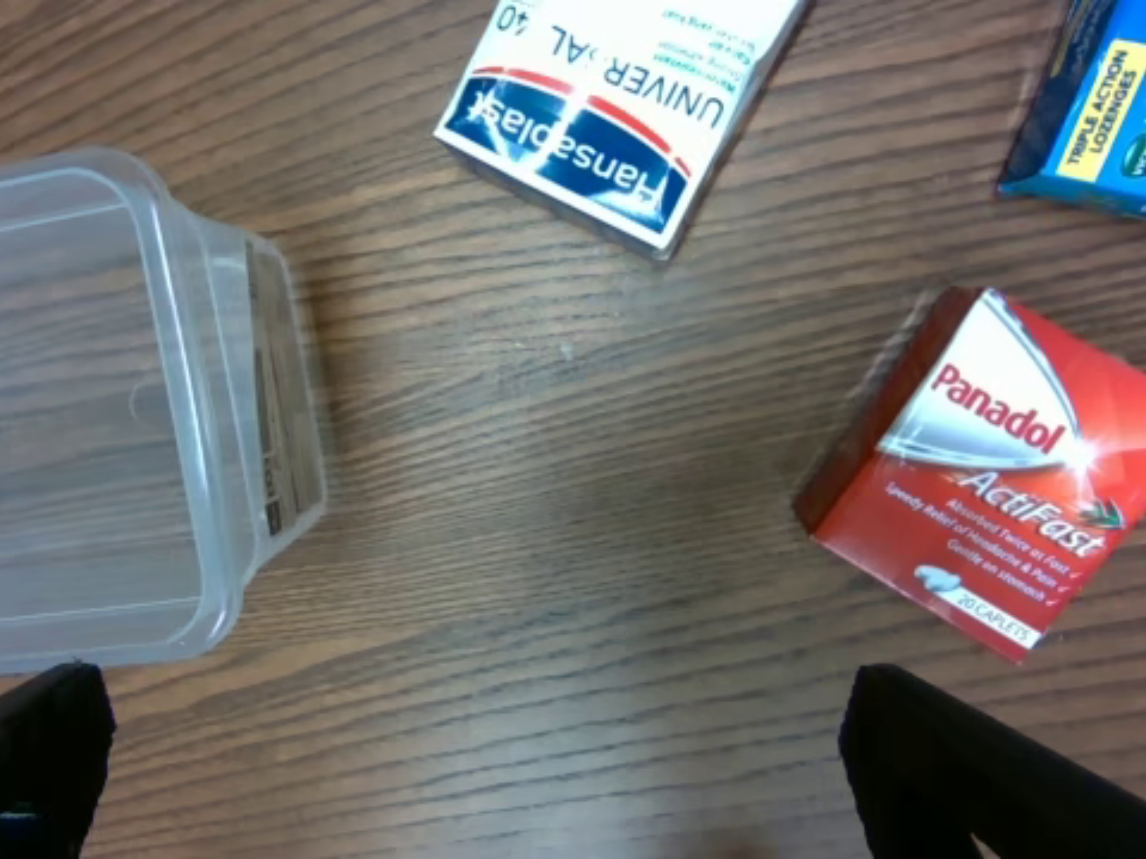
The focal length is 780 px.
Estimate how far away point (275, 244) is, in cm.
28.7
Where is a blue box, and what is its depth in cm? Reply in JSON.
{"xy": [1128, 134], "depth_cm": 20.3}
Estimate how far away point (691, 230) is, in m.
0.26
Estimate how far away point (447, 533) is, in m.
0.29
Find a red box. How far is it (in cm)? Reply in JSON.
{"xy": [1015, 449], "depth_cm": 21.6}
